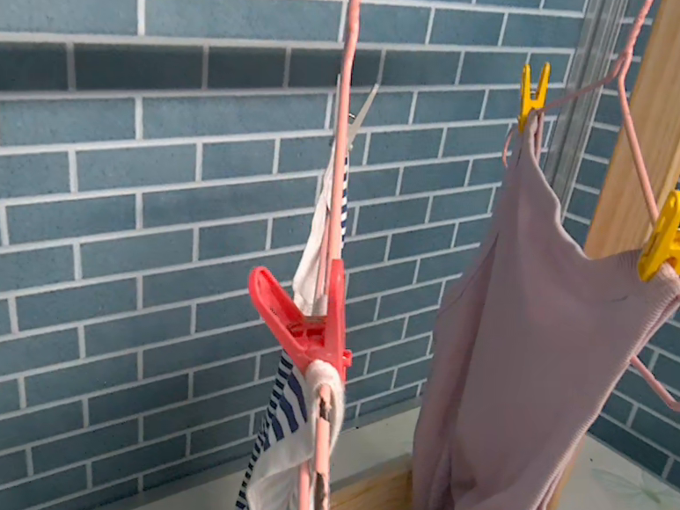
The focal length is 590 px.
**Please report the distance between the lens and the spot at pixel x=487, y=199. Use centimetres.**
About 88.2 cm.

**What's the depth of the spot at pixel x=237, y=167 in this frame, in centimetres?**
About 59.4 cm.

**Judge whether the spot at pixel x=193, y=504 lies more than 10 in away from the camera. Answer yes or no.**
Yes.

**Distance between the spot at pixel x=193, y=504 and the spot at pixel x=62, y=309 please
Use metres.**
About 0.264 m.

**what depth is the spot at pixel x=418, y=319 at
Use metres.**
About 0.883 m.

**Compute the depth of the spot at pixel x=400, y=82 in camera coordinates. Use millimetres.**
About 697 mm.

